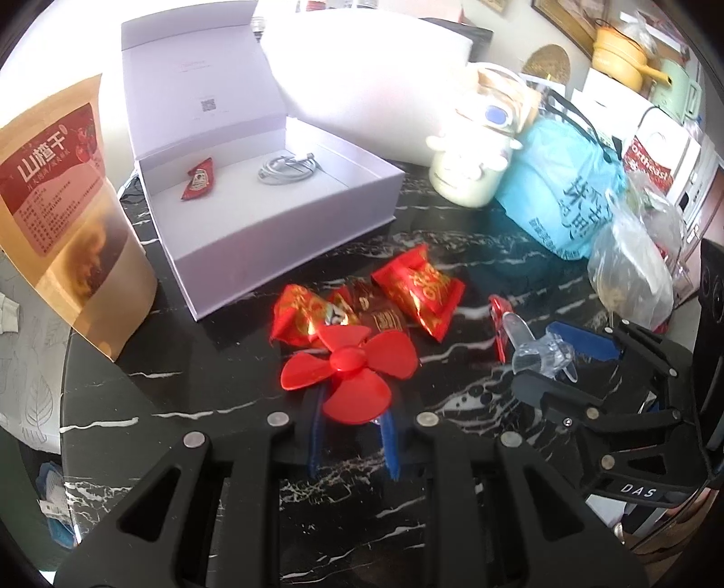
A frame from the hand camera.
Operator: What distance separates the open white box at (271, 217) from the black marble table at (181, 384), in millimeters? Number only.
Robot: 128
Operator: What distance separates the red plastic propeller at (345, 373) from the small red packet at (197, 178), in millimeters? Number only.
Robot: 312
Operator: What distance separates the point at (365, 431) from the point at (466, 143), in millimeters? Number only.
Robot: 301
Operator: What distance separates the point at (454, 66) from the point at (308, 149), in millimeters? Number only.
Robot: 265
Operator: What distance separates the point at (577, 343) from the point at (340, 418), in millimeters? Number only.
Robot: 163
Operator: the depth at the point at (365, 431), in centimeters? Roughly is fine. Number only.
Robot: 15
